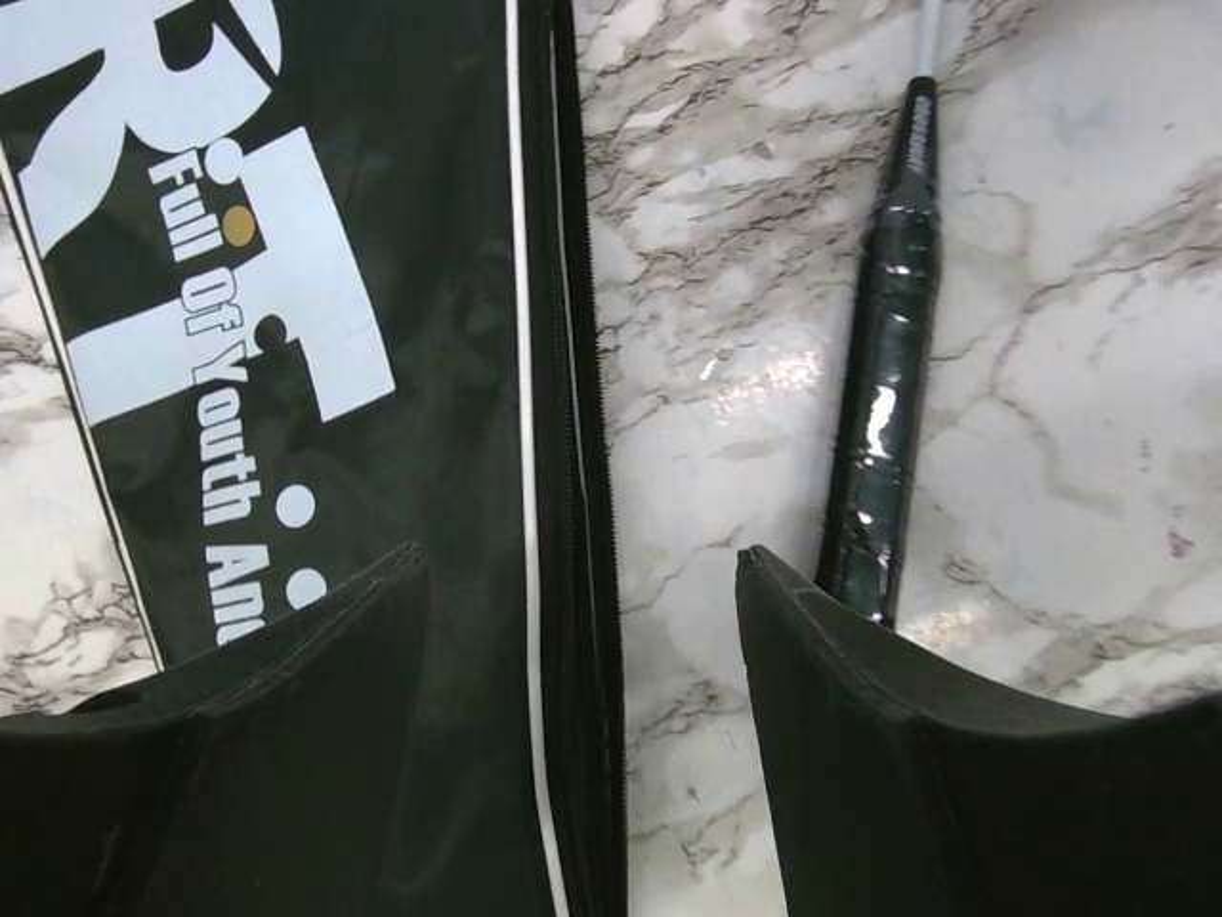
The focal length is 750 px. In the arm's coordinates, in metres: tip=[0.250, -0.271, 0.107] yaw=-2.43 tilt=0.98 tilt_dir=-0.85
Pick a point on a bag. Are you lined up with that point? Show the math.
Bag: at (298, 218)
Going straight down, the gripper lands at: (598, 557)
Error right in the picture ≈ -0.086 m
Error up in the picture ≈ 0.098 m
Picture right, in the arm's axes = (cos(yaw), sin(yaw)) = (cos(-2.43), sin(-2.43)) = (-0.757, -0.653)
Picture up, in the arm's axes = (-sin(yaw), cos(yaw)) = (0.653, -0.757)
Move = error right · picture right + error up · picture up = -0.086 · (-0.757, -0.653) + 0.098 · (0.653, -0.757) = (0.129, -0.018) m
New position = tip + move = (0.250, -0.271) + (0.129, -0.018) = (0.379, -0.289) m
Length of the move = √(0.129² + (-0.018)²) = 0.130 m
Lined up (within 0.02 m)? 0.130 ≥ 0.02, so no
